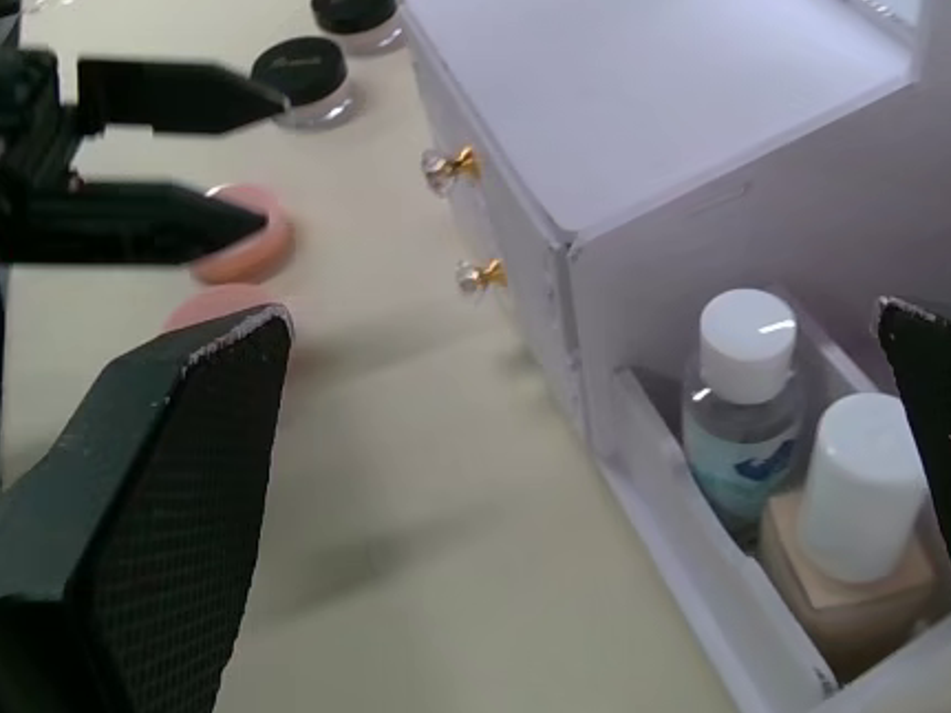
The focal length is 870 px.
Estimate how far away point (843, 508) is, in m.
0.19
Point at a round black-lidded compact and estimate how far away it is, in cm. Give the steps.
Pixel: (303, 69)
Endpoints: (286, 43), (326, 123)
Size in pixels = sqrt((326 - 286)^2 + (123 - 43)^2) = 89 px
Actual size: about 5.3 cm
Distance = focal length * actual size / size in pixels = 870 * 5.3 / 89 = 51.8 cm
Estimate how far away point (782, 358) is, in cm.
21.0
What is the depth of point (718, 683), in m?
0.26
